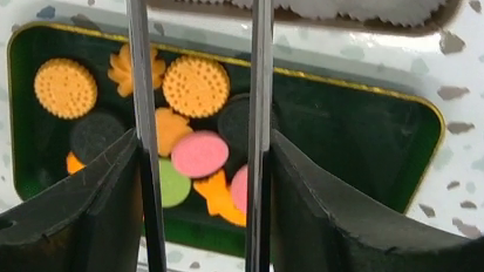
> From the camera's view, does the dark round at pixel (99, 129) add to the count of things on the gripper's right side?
No.
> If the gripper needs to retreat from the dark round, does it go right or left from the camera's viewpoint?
Right.
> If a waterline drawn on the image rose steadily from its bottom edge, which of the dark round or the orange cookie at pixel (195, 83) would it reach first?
The dark round.
